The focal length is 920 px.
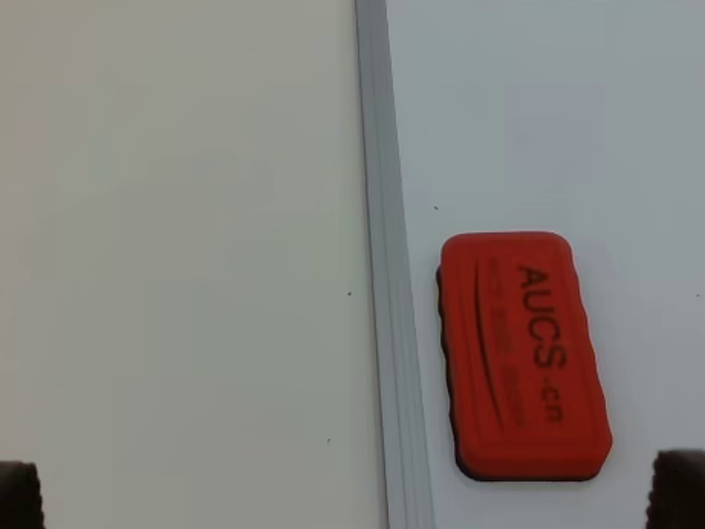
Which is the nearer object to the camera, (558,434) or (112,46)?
(558,434)

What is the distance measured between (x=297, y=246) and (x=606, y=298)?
0.453ft

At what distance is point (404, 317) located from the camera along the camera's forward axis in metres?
0.400

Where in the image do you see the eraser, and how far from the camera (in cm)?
[523,355], 36.1 cm

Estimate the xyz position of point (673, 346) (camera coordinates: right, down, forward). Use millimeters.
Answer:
(134, 34, 396)

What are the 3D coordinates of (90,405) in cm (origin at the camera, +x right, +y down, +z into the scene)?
(-10.5, 5.7, 36.9)

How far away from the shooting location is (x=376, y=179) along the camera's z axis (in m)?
0.448

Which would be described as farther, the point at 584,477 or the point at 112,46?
the point at 112,46

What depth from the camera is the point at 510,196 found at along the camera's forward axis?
44.5 cm

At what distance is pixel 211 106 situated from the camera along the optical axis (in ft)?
1.566

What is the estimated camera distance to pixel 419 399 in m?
0.376

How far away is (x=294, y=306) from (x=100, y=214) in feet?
0.346

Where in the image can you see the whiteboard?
(615, 118)

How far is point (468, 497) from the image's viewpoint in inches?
13.81

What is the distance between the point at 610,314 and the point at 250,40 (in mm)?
245

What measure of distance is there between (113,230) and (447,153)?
16.6 centimetres

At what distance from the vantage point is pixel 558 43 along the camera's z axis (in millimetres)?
515

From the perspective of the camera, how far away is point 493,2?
536 mm
